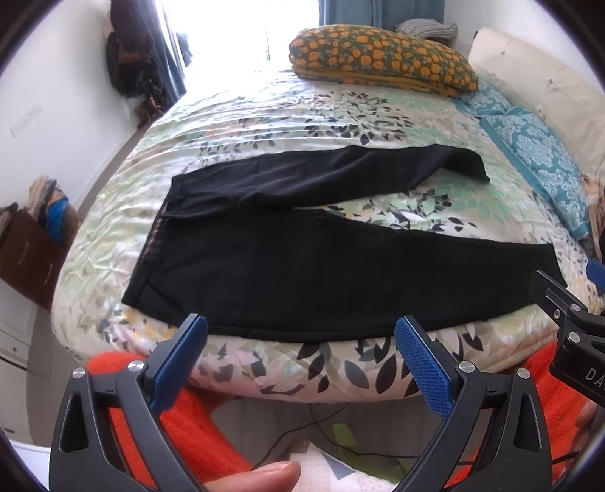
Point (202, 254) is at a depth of 367 mm.
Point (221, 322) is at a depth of 304 mm.
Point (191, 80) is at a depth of 2198 mm.
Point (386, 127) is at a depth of 641 mm.
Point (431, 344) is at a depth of 80 mm.
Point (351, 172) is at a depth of 464 mm.
